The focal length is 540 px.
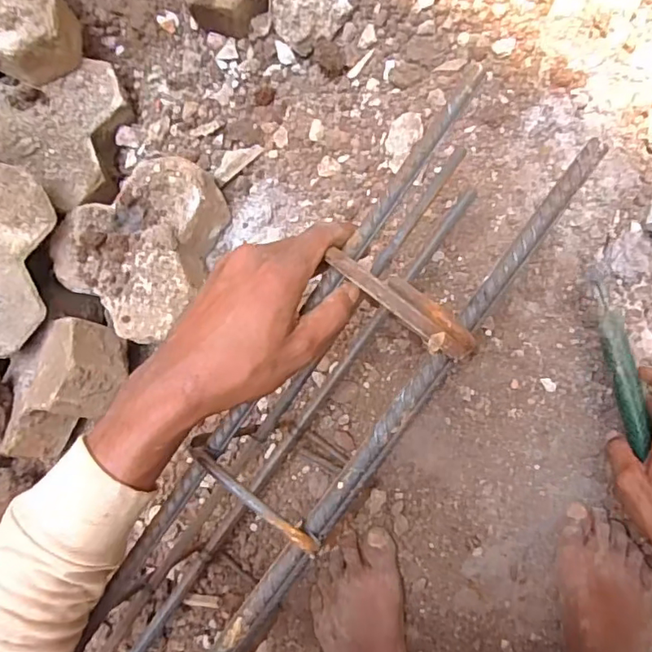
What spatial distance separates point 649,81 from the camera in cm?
56.5

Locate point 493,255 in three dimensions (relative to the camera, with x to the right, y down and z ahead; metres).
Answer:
(0.174, -0.073, 0.551)

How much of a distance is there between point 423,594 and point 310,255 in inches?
15.23

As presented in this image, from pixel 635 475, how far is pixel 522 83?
420 millimetres

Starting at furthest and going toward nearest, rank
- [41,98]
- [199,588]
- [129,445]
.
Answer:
[41,98]
[199,588]
[129,445]

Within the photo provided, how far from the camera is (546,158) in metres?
0.567

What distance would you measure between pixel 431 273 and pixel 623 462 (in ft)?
0.824

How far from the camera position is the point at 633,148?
559mm

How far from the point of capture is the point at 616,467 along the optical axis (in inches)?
17.96

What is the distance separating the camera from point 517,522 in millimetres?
518

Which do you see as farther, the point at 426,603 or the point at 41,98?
the point at 41,98

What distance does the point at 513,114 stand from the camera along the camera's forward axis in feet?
1.906

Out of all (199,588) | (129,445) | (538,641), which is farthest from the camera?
(199,588)

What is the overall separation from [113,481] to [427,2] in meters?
0.604

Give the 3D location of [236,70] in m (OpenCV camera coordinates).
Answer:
(-0.109, -0.316, 0.676)

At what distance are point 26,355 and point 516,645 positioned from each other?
0.589 meters

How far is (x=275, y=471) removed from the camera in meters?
0.563

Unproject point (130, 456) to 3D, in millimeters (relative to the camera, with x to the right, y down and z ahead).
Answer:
(-103, 69, 288)

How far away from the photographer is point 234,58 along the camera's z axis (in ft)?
2.214

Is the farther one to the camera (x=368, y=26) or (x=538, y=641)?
(x=368, y=26)

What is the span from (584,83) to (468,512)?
47.1 centimetres

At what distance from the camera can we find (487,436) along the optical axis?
1.749ft
